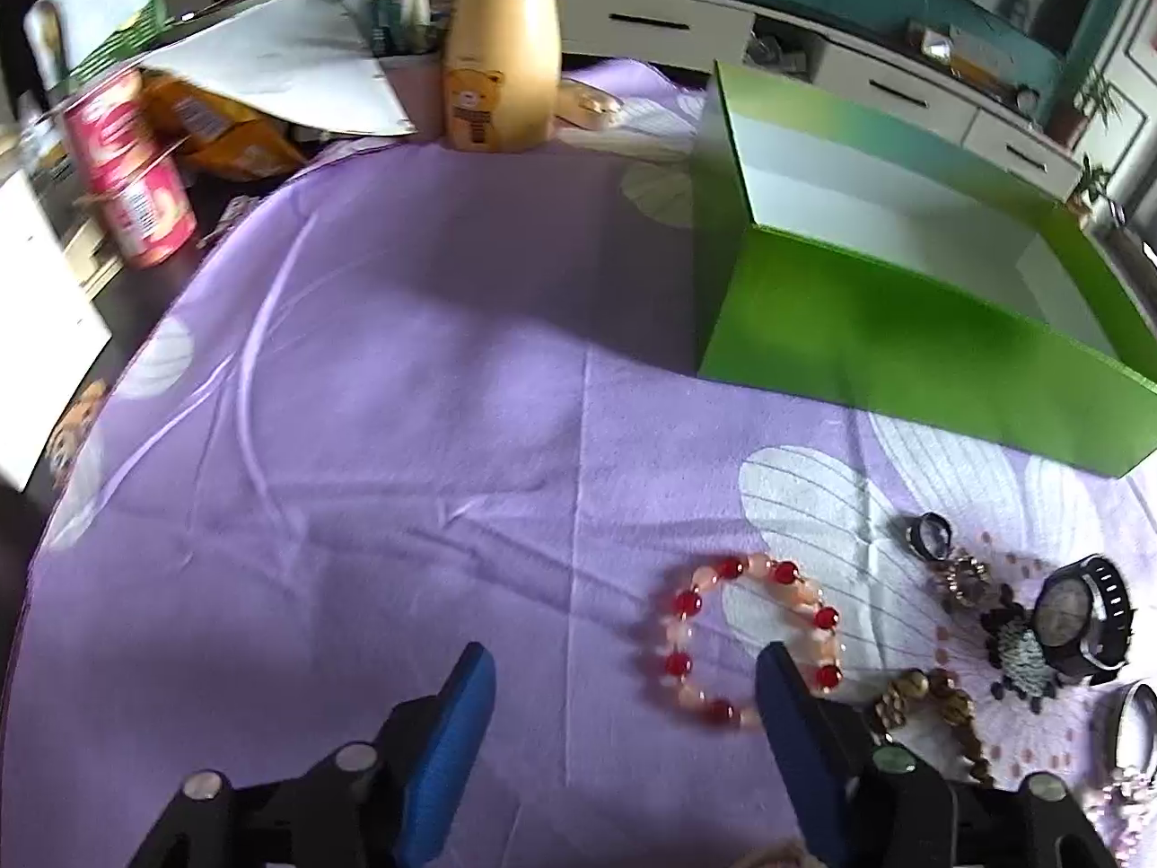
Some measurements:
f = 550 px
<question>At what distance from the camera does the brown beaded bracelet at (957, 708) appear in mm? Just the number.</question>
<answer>153</answer>
